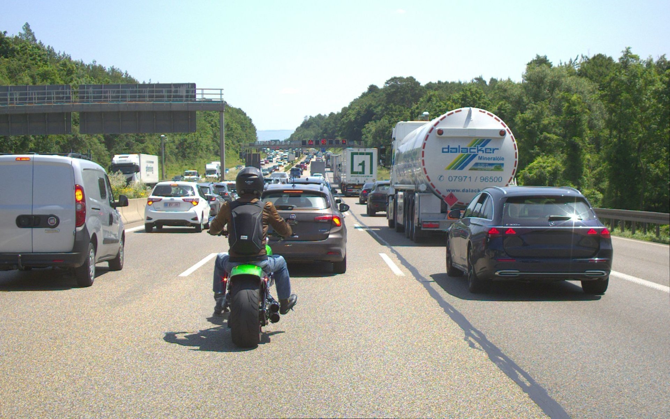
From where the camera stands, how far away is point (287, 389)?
29.0ft

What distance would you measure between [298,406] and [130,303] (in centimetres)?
710

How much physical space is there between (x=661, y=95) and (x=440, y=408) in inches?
2534

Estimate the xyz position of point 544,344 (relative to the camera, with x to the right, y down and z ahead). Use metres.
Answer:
(2.02, 1.32, 11.42)

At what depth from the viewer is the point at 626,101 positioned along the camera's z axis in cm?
7790

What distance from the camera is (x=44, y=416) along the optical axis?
311 inches

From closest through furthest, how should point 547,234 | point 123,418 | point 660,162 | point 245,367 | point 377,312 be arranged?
point 123,418 → point 245,367 → point 377,312 → point 547,234 → point 660,162

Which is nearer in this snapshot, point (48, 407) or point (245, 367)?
point (48, 407)

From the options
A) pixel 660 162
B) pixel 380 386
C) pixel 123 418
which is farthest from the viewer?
pixel 660 162

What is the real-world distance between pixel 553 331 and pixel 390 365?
300 cm

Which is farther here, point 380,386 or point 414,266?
point 414,266

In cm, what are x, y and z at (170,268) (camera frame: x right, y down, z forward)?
(-280, 108, 2060)

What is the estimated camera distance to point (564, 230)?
15.3 m

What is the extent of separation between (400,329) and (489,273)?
354cm

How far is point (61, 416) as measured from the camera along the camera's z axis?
788cm

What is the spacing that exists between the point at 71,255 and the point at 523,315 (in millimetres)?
6207

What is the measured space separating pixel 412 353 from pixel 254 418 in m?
3.21

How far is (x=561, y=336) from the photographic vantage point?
1200cm

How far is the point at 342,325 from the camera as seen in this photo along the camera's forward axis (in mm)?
12906

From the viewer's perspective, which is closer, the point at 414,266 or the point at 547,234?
the point at 547,234

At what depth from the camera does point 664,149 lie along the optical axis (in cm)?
6875

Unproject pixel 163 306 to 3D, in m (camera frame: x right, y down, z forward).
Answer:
(-2.07, 1.23, 14.62)

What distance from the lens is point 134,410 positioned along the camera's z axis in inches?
322
